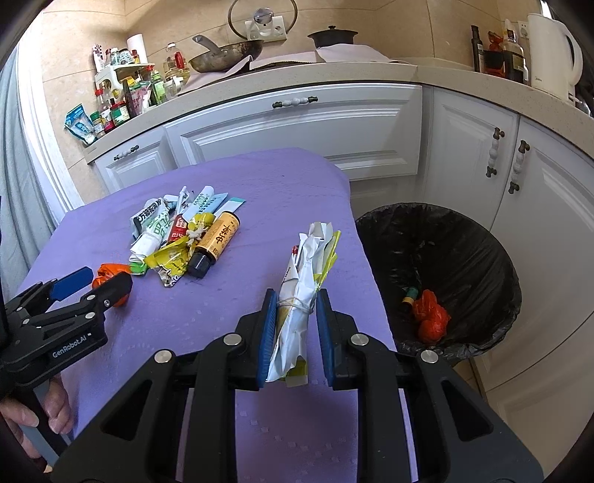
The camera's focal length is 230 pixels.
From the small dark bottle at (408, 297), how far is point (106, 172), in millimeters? 1029
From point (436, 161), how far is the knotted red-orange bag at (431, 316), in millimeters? 536
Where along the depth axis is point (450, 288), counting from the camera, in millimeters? 310
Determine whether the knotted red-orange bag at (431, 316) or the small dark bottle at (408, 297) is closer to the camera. knotted red-orange bag
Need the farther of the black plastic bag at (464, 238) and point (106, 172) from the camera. point (106, 172)
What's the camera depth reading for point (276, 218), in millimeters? 240
